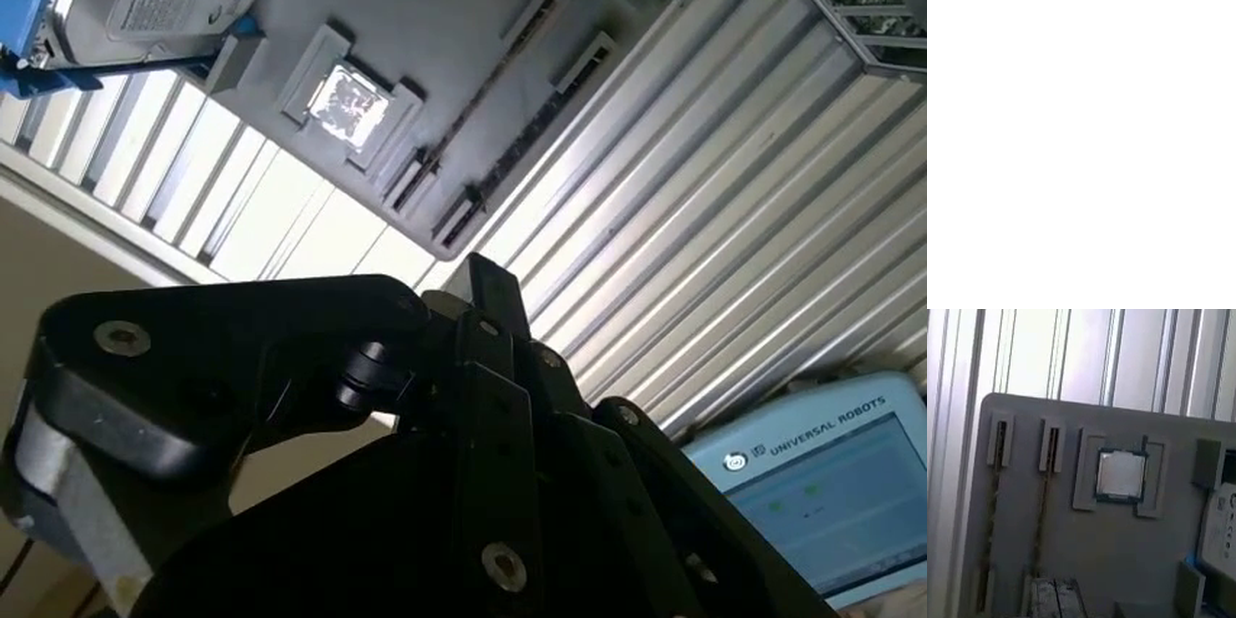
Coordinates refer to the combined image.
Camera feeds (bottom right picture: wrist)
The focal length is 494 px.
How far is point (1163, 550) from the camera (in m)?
0.367
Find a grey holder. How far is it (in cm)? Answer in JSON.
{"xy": [1116, 541], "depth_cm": 36.5}
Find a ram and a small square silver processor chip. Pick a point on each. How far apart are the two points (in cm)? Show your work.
Ram: at (1042, 512), depth: about 35.7 cm
Small square silver processor chip: at (1123, 475), depth: about 34.9 cm
Offset in the image plane: about 6.3 cm
Depth offset = 35.7 - 34.9 = 0.8 cm
Distance = sqrt(offset in the image plane^2 + depth offset^2) = sqrt(6.3^2 + 0.8^2) = 6.4 cm
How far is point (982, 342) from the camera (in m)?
0.356
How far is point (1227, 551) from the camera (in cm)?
32.1
